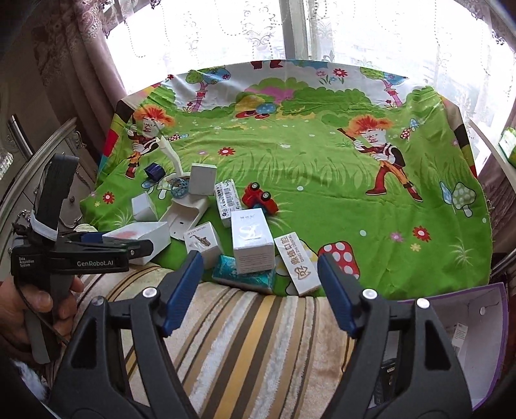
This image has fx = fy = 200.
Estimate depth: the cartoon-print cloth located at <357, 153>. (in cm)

36.6 centimetres.

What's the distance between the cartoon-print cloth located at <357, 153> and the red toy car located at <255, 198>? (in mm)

241 millimetres.

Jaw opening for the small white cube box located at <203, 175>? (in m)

0.039 metres.

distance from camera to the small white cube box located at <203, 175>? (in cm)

28.9 centimetres.

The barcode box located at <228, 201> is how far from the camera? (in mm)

288 millimetres.

